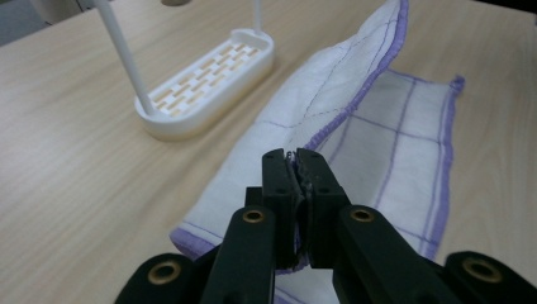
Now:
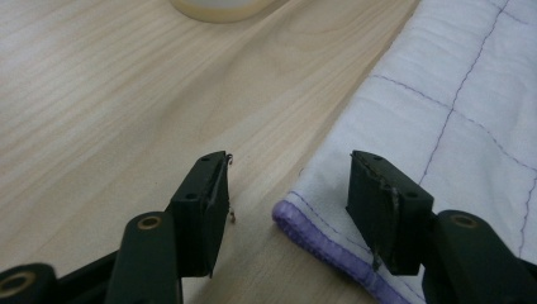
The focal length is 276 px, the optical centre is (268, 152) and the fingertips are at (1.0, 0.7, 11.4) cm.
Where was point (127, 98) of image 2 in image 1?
[118, 203]
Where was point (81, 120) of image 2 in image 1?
[89, 222]
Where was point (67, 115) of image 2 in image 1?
[79, 221]
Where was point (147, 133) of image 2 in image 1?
[132, 225]
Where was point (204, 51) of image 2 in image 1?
[169, 163]
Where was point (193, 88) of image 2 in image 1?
[161, 190]
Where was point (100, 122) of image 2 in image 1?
[101, 221]
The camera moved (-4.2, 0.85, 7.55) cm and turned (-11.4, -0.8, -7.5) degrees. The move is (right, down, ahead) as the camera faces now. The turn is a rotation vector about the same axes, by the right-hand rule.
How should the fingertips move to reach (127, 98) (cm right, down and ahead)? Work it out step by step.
In image 1: (118, 203)
Lens distortion: small
With the camera's turn undone = (118, 203) rotated by (11.4, 0.8, 7.5) degrees = (123, 128)
Disparity in y = 128 − 98 = 30 px
Pixels from centre = 128 − 152 = -24 px
Depth = (focal length × move down − pixels from centre × move ahead) ÷ disparity = (276 × 0.85 − (-24) × 7.55) ÷ 30 = (234.6 − (-181.2)) ÷ 30 = 415.8 ÷ 30 = 13.9 cm
Right of the camera = (x − centre x) × depth ÷ focal length = (127 − 268) × 13.9 ÷ 276 = -7.1 cm
Down from the camera = (y − centre y) × depth ÷ focal length = (98 − 152) × 13.9 ÷ 276 = -2.7 cm
From the fingertips = (right, down, depth) − fingertips = (-7.1, -2.7, 13.9) − (1.0, 0.7, 11.4) = (-8.1, -3.4, 2.5) cm
If I closed now, would that point be between the fingertips? no
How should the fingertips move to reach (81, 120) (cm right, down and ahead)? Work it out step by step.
In image 1: (89, 222)
Lens distortion: small
With the camera's turn undone = (89, 222) rotated by (11.4, 0.8, 7.5) degrees = (94, 143)
Disparity in y = 143 − 120 = 23 px
Pixels from centre = 143 − 152 = -9 px
Depth = (focal length × move down − pixels from centre × move ahead) ÷ disparity = (276 × 0.85 − (-9) × 7.55) ÷ 23 = (234.6 − (-67.95)) ÷ 23 = 302.55 ÷ 23 = 13.2 cm
Right of the camera = (x − centre x) × depth ÷ focal length = (81 − 268) × 13.2 ÷ 276 = -8.9 cm
Down from the camera = (y − centre y) × depth ÷ focal length = (120 − 152) × 13.2 ÷ 276 = -1.5 cm
From the fingertips = (right, down, depth) − fingertips = (-8.9, -1.5, 13.2) − (1.0, 0.7, 11.4) = (-9.9, -2.2, 1.8) cm
If I closed now, would that point be between the fingertips? no
